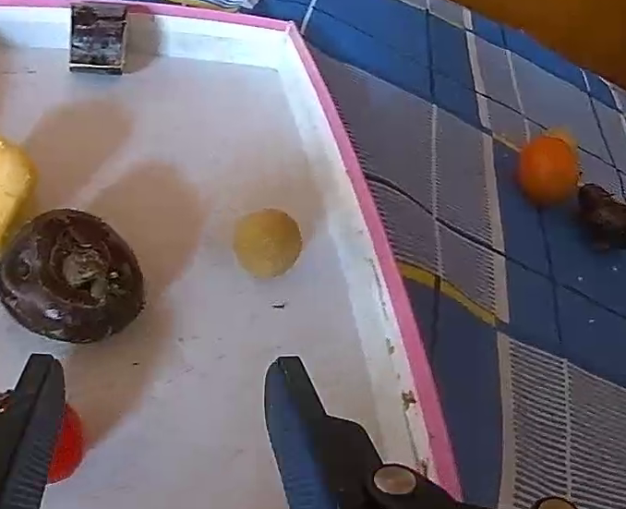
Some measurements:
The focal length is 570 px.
As the crow flies, the small dark box @ <98, 39> to the small tan ball @ <266, 242> is 12.7 cm.
The spot at <15, 434> lies at roughly 8.0 cm from the camera.
From the viewpoint of this photo, the small tan ball @ <266, 242> is 19.9 cm away.
From the look of it, the spot at <191, 40> is 27.8 cm from the camera.
Measured from the camera, the spot at <158, 6> is 26.1 cm away.
Of the two, the small dark box @ <98, 39> and the spot at <445, 49>, the one nearest the camera is the small dark box @ <98, 39>.
Depth-wise, of the dark round fruit @ <70, 274> and the pink-rimmed white tray @ <361, 187>, the nearer is the dark round fruit.
